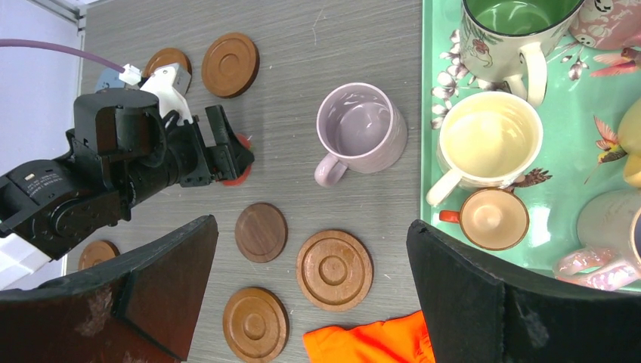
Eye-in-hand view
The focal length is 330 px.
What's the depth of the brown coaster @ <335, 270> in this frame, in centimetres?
44.7 cm
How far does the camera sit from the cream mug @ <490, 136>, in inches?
15.4 in
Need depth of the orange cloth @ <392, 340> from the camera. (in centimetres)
40.7 cm
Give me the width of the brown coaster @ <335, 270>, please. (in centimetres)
10.7 cm
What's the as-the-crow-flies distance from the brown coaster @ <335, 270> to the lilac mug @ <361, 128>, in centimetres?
19.9 cm
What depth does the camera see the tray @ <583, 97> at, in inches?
14.2 in
